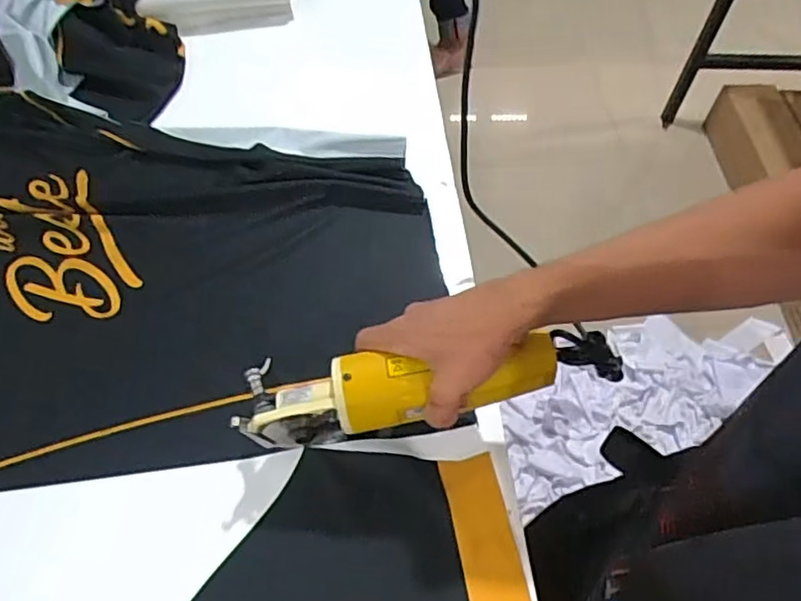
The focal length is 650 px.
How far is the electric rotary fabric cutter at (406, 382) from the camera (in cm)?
51.9
